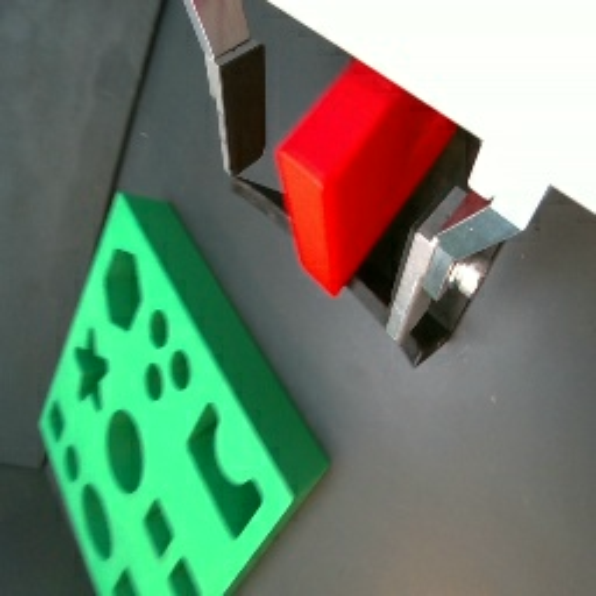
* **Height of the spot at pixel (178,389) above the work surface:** 4.9 cm
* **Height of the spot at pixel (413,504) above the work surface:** 0.0 cm
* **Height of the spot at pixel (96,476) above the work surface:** 4.8 cm
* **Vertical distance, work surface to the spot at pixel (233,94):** 11.2 cm
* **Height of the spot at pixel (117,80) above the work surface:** 2.1 cm
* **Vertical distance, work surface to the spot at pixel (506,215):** 12.7 cm
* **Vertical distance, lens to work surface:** 22.8 cm
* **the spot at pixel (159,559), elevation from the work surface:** 4.9 cm
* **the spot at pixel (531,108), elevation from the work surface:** 15.4 cm
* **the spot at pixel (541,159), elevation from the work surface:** 15.1 cm
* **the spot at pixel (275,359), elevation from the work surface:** 0.0 cm
